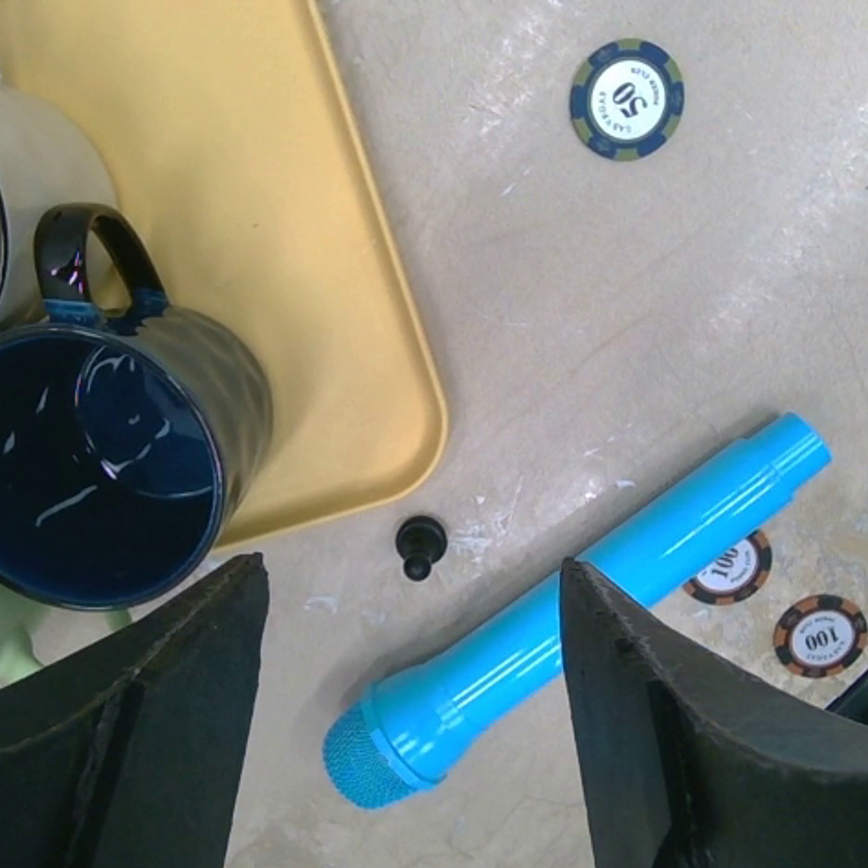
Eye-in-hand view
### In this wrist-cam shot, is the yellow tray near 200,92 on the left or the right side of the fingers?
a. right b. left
b

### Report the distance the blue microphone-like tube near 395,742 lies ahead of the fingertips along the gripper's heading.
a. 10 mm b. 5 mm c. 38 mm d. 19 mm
c

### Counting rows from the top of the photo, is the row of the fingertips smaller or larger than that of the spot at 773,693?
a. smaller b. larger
a

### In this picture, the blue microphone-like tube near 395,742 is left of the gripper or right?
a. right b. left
b

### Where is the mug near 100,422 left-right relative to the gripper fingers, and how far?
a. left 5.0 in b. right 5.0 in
a

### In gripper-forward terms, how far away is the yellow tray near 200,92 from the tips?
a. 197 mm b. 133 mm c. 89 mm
a

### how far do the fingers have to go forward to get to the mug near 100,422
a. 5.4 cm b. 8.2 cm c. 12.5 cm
c

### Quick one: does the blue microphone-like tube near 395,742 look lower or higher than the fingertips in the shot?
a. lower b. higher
a

